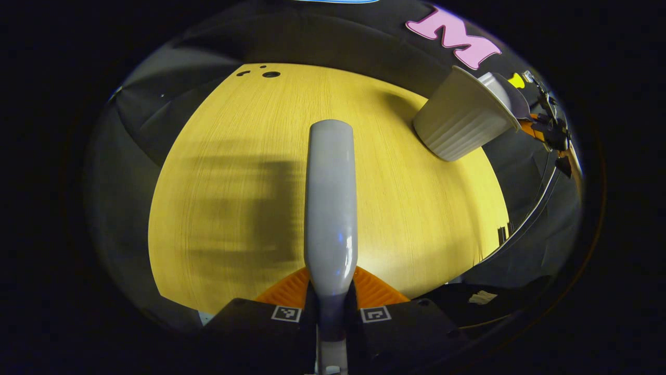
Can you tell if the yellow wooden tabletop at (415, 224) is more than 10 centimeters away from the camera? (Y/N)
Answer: Y
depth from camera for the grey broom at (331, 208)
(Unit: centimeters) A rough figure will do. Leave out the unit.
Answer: 10
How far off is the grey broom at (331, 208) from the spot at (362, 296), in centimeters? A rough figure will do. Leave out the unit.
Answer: 7
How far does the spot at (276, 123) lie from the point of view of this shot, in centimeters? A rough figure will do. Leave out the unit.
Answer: 23
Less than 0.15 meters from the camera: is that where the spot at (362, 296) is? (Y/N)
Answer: Y
